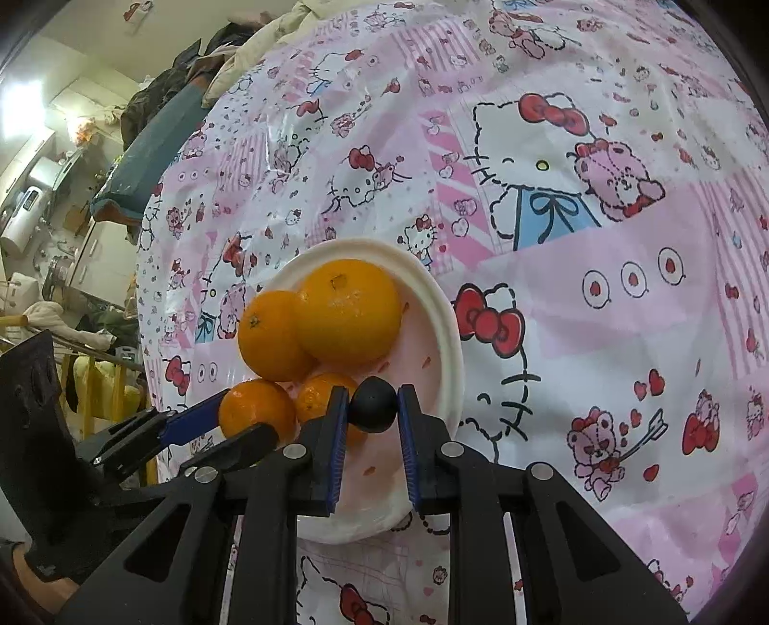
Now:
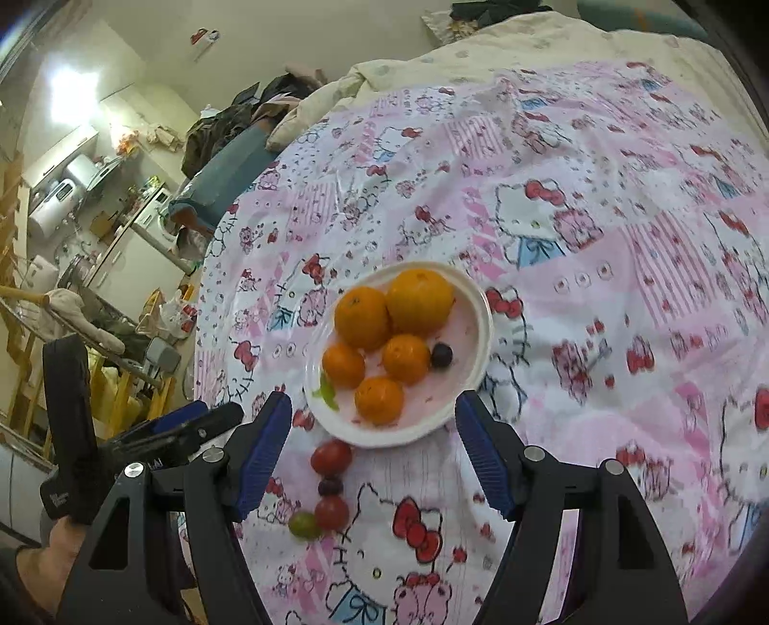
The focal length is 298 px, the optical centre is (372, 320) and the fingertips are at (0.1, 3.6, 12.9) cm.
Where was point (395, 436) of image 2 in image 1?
[329, 528]
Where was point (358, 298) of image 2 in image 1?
[258, 317]
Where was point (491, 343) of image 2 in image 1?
[462, 398]
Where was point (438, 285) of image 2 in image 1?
[369, 288]
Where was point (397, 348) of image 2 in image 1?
[310, 394]
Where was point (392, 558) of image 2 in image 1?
out of view
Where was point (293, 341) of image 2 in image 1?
[214, 360]
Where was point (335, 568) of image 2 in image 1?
out of view
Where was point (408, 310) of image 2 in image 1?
[324, 334]
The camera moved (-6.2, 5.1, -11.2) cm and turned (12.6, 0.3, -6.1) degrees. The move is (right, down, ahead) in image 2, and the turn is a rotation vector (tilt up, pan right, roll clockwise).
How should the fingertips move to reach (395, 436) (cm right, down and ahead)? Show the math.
In image 1: (329, 528)
Lens distortion: too large to triangulate
Depth by eye: about 22.1 cm
Right of the camera: about 1.8 cm
Down from the camera: about 9.2 cm
Offset = (right, down, depth) - fingertips = (1.8, 9.2, 22.1) - (0.1, 3.6, 12.9) = (1.7, 5.6, 9.2) cm
If I closed now, would that point be between the fingertips? no
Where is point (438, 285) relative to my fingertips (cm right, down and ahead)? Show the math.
In image 1: (369, 288)
Lens distortion: small
Corrected for the turn = (369, 288) rotated by (-12.6, -0.3, 6.1) degrees = (367, 353)
Parallax in x = 367 - 438 = -71 px
Pixels from centre = 367 - 372 = -5 px
Depth = (focal length * move right - pixels from centre * move ahead) / parallax = (298 * (-6.2) - (-5) * (-11.2)) / (-71) = (-1847.6 - 56) / (-71) = -1903.6 / (-71) = 26.8 cm
Right of the camera = (x - centre x) * depth / focal length = (438 - 372) * 26.8 / 298 = 5.9 cm
Down from the camera = (y - centre y) * depth / focal length = (285 - 320) * 26.8 / 298 = -3.1 cm
Offset = (right, down, depth) - fingertips = (5.9, -3.1, 26.8) - (0.1, 3.6, 12.9) = (5.8, -6.7, 13.9) cm
If I closed now, would that point be between the fingertips? no
